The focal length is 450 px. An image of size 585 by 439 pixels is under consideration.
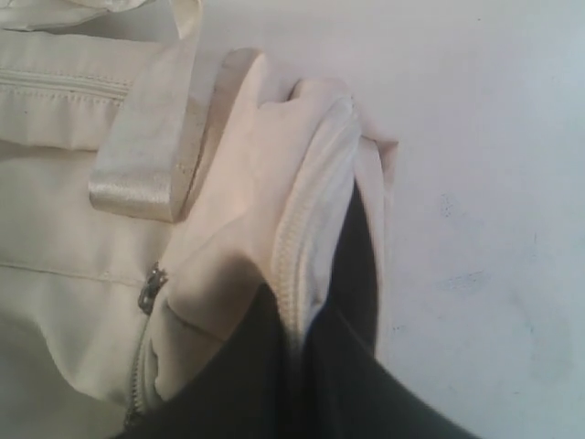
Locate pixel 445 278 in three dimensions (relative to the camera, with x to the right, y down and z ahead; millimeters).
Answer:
(105, 53, 309)

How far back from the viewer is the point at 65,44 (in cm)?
25.0

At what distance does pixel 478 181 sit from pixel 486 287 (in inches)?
2.87

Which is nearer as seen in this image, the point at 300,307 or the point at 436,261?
the point at 300,307

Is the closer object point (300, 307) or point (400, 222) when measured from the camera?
point (300, 307)

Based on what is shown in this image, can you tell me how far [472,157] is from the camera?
0.32m

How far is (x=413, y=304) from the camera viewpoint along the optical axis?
308 mm

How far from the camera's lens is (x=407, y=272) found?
31.1 cm

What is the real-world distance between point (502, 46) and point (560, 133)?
7.5cm

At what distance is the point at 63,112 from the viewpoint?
241 millimetres

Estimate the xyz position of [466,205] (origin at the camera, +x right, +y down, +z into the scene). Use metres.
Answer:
(0.122, 0.003, 0.315)

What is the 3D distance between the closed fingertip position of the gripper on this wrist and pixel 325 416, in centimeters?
5.5

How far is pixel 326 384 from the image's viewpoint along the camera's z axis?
7.3 cm

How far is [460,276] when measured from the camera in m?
0.31

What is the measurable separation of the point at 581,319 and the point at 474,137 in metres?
0.14

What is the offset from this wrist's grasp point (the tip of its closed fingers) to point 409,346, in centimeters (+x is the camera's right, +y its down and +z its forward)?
(8.0, 6.6, 18.4)

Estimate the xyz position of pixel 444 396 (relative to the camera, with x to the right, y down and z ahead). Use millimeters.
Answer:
(100, 129, 299)

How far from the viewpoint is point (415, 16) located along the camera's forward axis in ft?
1.10

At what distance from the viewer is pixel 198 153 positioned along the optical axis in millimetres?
218

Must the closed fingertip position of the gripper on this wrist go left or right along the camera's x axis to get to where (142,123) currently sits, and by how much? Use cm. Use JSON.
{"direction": "left", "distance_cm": 7.1}

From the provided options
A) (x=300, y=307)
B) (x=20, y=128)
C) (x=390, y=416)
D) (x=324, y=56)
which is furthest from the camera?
(x=324, y=56)

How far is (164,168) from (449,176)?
7.96 inches

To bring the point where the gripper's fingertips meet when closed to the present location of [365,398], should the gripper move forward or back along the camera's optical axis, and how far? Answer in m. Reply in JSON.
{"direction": "back", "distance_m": 0.051}

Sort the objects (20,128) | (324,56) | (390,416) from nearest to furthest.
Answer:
1. (390,416)
2. (20,128)
3. (324,56)

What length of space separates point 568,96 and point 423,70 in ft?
0.33

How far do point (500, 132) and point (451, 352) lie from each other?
156 millimetres

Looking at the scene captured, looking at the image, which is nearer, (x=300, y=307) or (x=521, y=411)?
(x=300, y=307)
